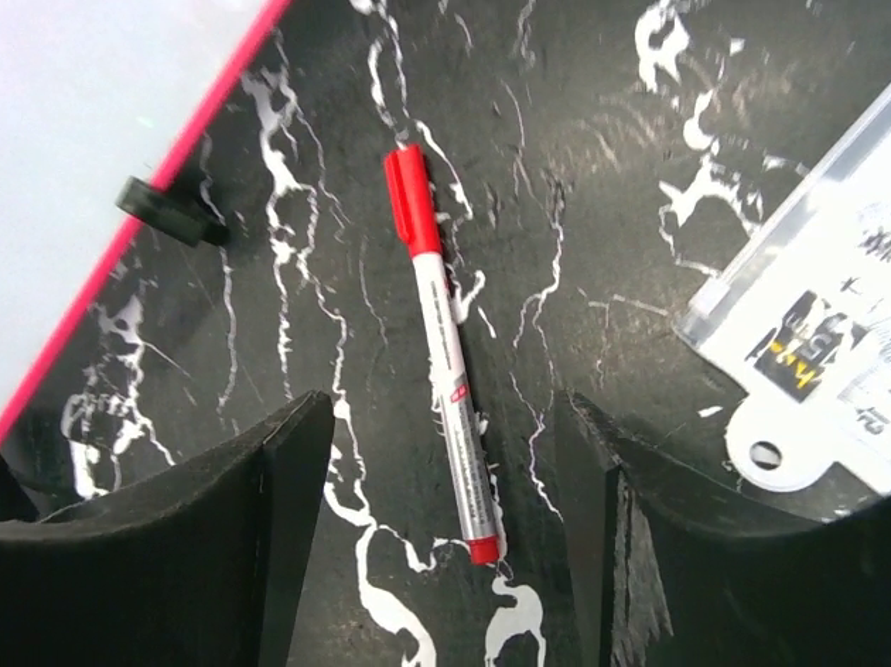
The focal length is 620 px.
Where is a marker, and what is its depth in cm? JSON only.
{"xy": [415, 215], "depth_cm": 21.0}
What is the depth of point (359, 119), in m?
0.233
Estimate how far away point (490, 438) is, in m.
0.196
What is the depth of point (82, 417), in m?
0.277
